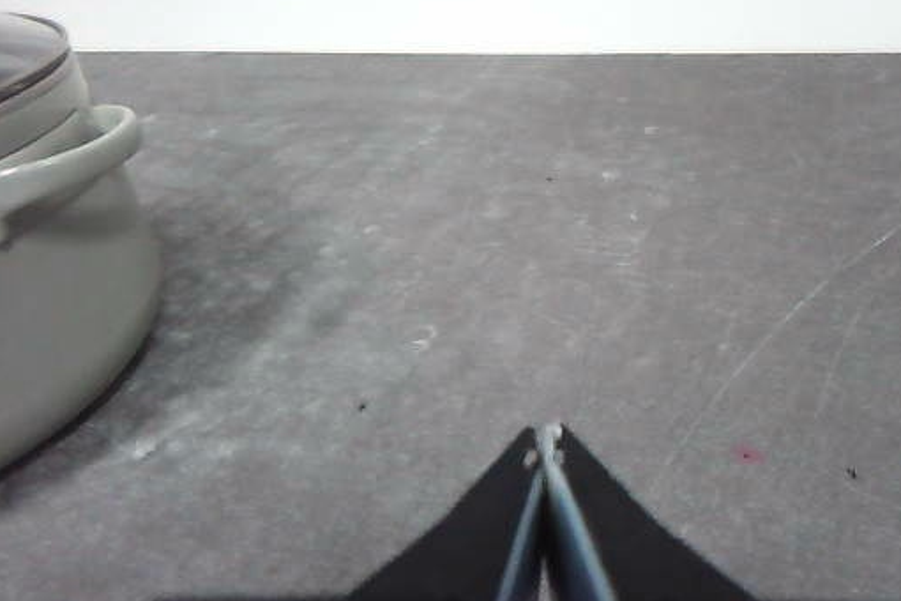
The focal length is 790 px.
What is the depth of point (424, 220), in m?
0.483
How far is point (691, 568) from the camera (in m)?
0.085
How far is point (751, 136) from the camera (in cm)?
55.9
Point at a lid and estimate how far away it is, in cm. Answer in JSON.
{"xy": [15, 52], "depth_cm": 35.9}
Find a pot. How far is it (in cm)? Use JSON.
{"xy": [62, 250], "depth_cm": 29.4}
